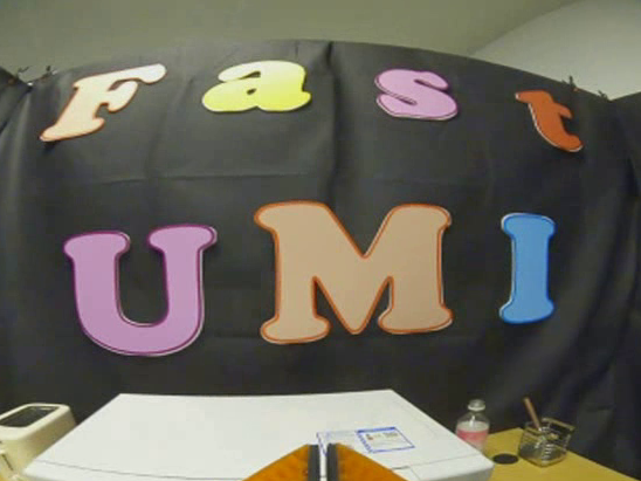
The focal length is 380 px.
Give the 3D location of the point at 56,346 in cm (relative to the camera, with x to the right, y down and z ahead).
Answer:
(-50.9, 20.5, 55.9)

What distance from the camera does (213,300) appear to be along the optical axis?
0.618 m

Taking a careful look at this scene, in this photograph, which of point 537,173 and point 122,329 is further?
point 537,173

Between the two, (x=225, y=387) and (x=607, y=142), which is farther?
(x=607, y=142)

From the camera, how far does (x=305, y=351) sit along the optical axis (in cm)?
63.0

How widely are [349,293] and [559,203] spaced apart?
22.52 inches

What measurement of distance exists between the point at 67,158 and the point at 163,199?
0.252m

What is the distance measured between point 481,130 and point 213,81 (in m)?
0.574

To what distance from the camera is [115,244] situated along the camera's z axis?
60.7 centimetres

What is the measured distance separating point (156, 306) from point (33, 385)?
0.346 meters

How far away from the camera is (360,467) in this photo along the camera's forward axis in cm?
10.2

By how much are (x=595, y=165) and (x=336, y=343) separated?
0.830m

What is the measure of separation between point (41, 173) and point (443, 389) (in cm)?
97.3

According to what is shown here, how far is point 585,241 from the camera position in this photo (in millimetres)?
747

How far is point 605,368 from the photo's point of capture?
680 millimetres

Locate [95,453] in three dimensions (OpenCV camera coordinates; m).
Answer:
(-0.215, 0.214, 0.248)

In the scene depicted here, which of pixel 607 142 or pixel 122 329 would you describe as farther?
pixel 607 142

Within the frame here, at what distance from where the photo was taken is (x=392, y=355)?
660 millimetres

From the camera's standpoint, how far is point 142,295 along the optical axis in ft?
1.976

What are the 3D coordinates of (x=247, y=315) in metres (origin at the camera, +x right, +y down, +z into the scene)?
(-0.127, 0.144, 0.623)

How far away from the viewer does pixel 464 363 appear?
0.681 m
